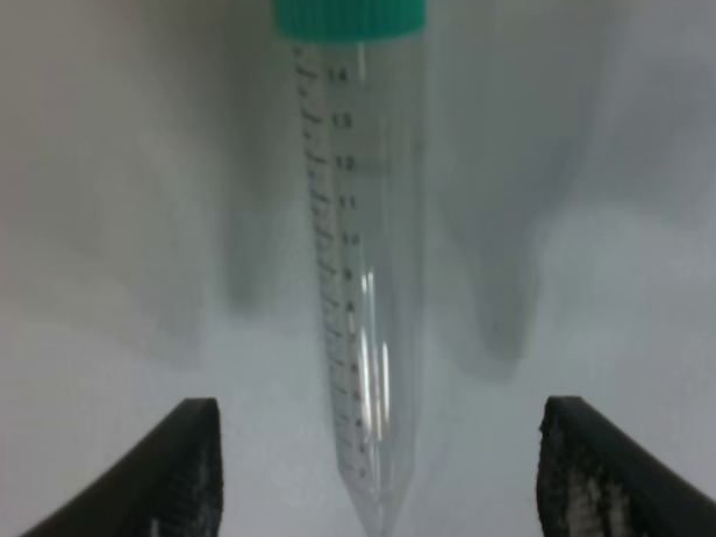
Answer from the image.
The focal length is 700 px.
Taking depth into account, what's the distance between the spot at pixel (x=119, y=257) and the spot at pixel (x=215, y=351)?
1.0 inches.
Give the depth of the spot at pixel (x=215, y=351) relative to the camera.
5.4 inches.
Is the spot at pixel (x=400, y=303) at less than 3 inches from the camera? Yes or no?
No.
